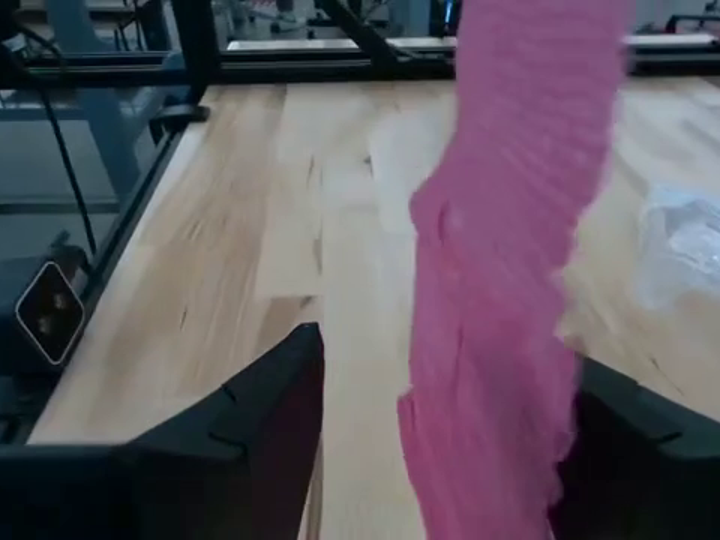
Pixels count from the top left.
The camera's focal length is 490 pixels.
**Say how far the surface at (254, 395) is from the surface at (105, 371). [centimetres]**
23.4 centimeters

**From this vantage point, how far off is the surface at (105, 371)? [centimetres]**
26.7 centimeters

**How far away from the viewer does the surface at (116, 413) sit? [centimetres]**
24.6 centimeters

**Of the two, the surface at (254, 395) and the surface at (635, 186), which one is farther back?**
the surface at (635, 186)

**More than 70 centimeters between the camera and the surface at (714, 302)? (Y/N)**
N

